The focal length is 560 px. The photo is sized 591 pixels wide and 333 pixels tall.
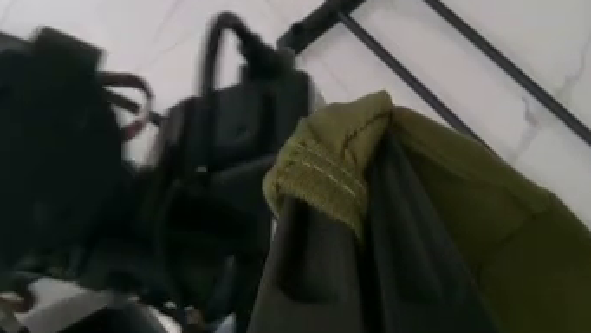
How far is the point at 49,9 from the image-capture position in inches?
45.43

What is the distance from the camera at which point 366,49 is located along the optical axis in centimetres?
103.6

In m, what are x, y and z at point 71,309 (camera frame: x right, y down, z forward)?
(-0.272, 0.174, 0.687)

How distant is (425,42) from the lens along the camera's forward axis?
1025mm

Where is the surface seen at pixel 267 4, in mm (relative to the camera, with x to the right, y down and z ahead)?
(-55, -320, 1096)

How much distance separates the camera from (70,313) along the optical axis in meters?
0.686

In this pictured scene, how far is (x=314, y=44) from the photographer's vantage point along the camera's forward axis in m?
1.053

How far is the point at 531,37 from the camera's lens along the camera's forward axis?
100.2cm

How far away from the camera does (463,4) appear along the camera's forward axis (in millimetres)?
1039

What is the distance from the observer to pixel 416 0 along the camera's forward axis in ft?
3.456

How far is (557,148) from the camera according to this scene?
93.4cm

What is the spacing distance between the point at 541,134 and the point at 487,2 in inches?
10.78

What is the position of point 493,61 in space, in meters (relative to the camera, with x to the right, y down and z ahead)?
(0.353, -0.188, 0.991)
